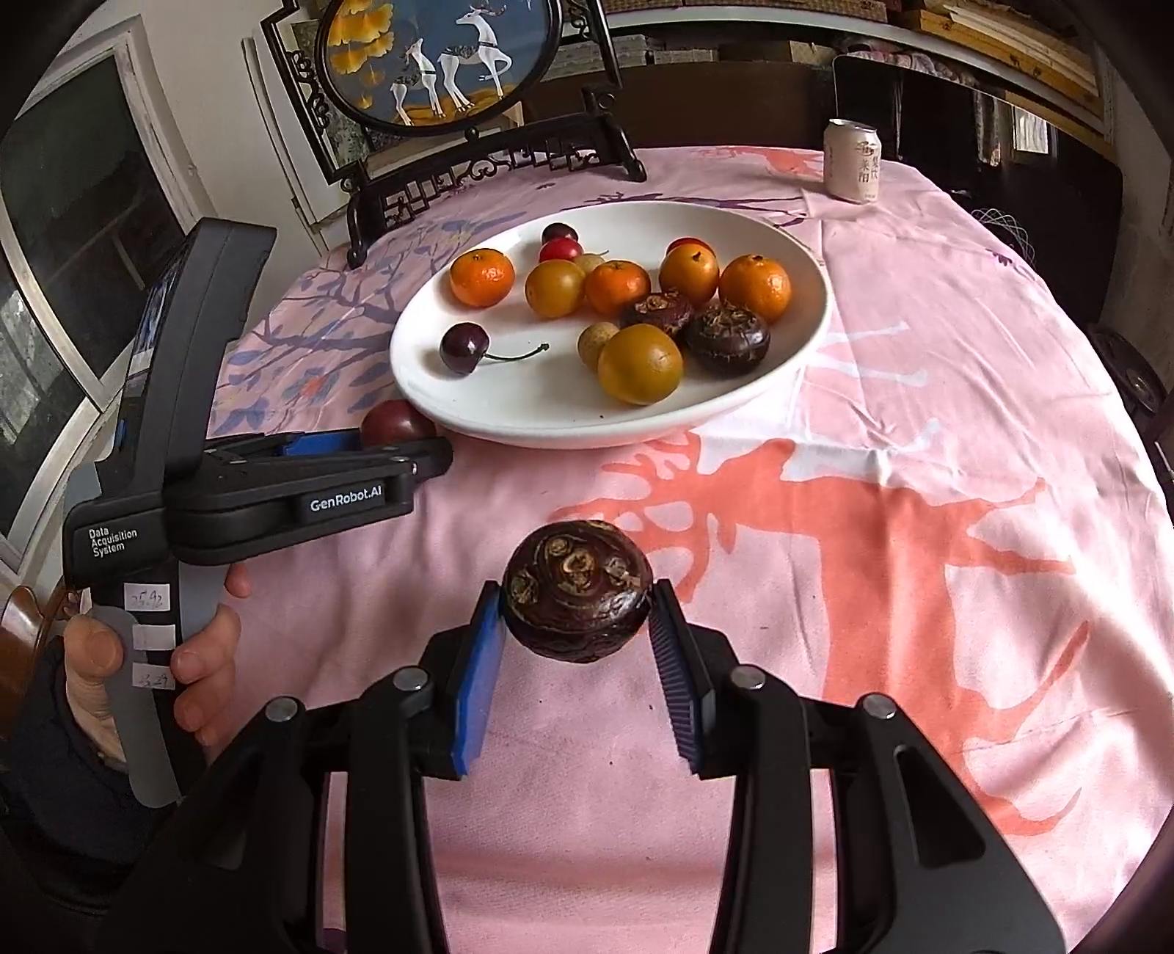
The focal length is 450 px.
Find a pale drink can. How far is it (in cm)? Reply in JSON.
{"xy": [852, 161], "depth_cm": 31.1}
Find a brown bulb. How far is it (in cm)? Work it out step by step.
Position in the image: (577, 596)
Edges: (502, 591), (651, 591)
Size in the image = 651 - 502 = 149 px
True size ≈ 3.8 cm
Depth = focal length × true size / size in the image = 450 × 3.8 / 149 = 11.5 cm
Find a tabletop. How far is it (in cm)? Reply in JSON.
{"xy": [916, 477], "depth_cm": 15.5}
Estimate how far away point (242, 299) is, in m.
0.100
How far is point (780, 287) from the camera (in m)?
0.203
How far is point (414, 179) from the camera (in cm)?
47.1
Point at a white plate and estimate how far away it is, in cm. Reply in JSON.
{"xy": [513, 412], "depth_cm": 22.0}
